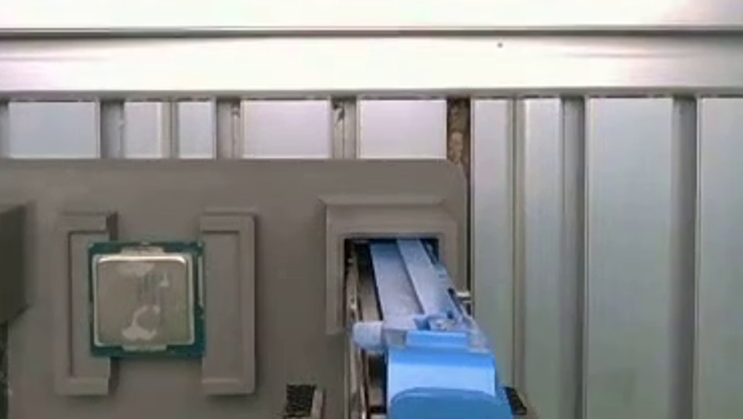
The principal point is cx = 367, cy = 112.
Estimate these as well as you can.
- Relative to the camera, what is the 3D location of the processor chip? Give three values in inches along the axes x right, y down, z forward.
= -2.8, 2.2, 10.0
